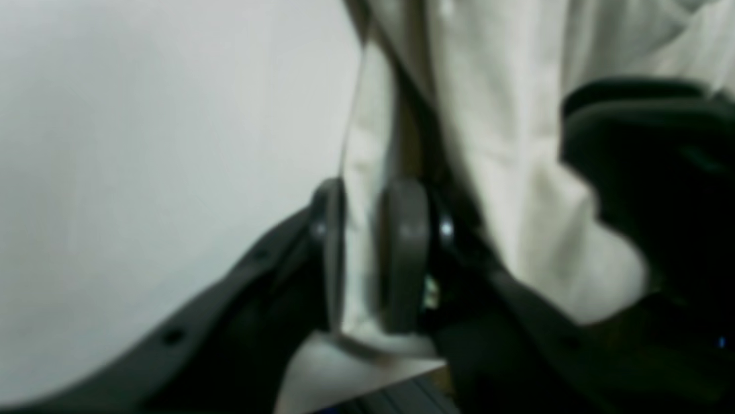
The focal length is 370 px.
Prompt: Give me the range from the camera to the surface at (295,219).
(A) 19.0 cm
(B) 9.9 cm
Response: (B) 9.9 cm

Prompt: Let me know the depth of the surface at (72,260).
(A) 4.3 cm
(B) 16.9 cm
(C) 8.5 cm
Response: (C) 8.5 cm

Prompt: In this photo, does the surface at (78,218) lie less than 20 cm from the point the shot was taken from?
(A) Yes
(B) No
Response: (A) Yes

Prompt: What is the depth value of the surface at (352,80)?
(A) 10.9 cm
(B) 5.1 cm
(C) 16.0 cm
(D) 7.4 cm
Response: (A) 10.9 cm

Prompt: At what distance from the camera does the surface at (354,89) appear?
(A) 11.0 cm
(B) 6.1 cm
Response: (A) 11.0 cm

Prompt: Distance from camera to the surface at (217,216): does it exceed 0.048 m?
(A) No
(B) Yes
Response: (B) Yes

